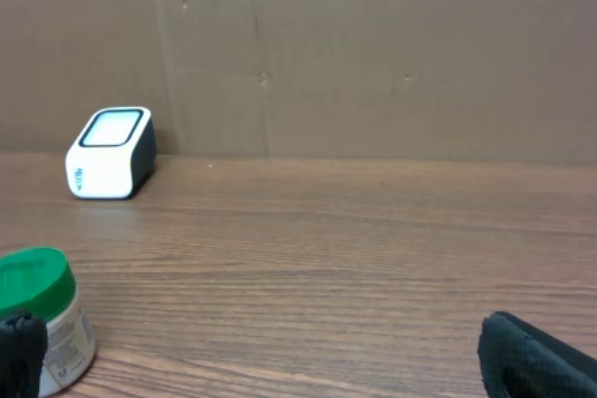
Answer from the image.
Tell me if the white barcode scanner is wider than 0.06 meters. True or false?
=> true
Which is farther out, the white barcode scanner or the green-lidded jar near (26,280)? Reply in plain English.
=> That's the white barcode scanner.
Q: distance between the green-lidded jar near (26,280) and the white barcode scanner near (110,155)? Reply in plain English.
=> About 0.281 meters apart.
